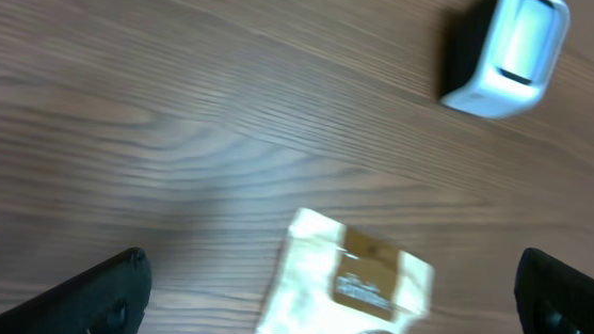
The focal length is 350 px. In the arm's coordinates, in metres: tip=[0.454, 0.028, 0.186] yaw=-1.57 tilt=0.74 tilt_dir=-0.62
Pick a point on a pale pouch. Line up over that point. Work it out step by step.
Pale pouch: pixel (352, 287)
Going straight down, the gripper lands at: (207, 216)
Offset right in the image ≈ 0.116 m
Offset up in the image ≈ -0.060 m
Image right, in the arm's axes = (cos(yaw), sin(yaw)) = (cos(-1.57), sin(-1.57)) = (0.001, -1.000)
Image up, in the arm's axes = (-sin(yaw), cos(yaw)) = (1.000, 0.001)
Move = offset right × image right + offset up × image up = 0.116 × (0.001, -1.000) + (-0.060) × (1.000, 0.001) = (-0.060, -0.116) m
New position = tip + move = (0.454, 0.028) + (-0.060, -0.116) = (0.394, -0.088) m
Length of the move = √((-0.060)² + (-0.116)²) = 0.131 m
Already lined up (within 0.02 m)? 0.131 ≥ 0.02, so no
